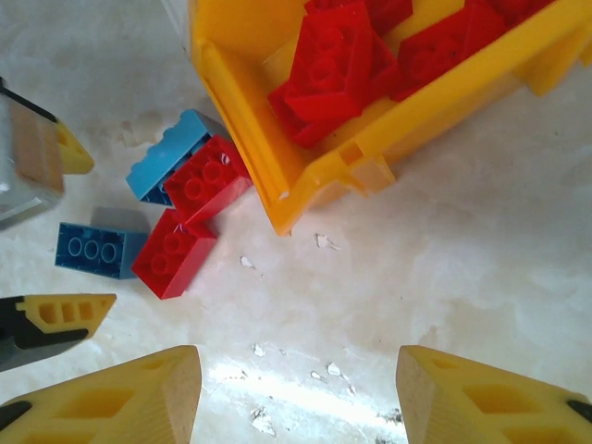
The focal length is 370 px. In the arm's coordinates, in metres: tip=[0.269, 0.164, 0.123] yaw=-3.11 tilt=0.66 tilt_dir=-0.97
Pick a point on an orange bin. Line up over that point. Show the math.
Orange bin: at (435, 111)
Going straight down, the gripper lands at: (376, 307)
Error right in the picture ≈ 0.034 m
Error up in the picture ≈ 0.075 m
Picture right, in the arm's axes = (cos(yaw), sin(yaw)) = (cos(-3.11), sin(-3.11)) = (-1.000, -0.032)
Picture up, in the arm's axes = (-sin(yaw), cos(yaw)) = (0.032, -1.000)
Move = error right × picture right + error up × picture up = 0.034 × (-1.000, -0.032) + 0.075 × (0.032, -1.000) = (-0.032, -0.076) m
Goal = tip + move = (0.269, 0.164) + (-0.032, -0.076) = (0.237, 0.088) m
Length of the move = √((-0.032)² + (-0.076)²) = 0.082 m
Lined up already (within 0.02 m)? 0.082 ≥ 0.02, so no
